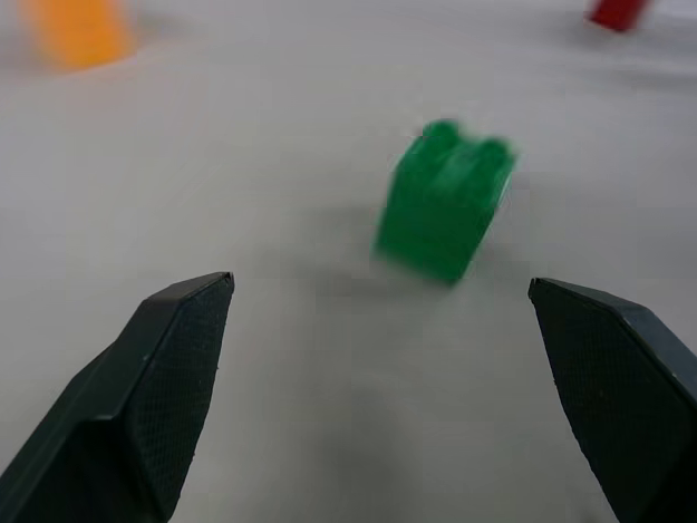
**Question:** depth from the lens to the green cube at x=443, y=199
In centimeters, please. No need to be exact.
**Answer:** 13 centimeters

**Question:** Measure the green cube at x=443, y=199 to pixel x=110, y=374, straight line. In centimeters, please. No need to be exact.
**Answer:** 10 centimeters

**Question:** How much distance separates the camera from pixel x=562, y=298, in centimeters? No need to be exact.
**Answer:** 9 centimeters

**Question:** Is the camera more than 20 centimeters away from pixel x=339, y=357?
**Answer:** No

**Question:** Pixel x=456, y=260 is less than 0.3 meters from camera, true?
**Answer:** Yes

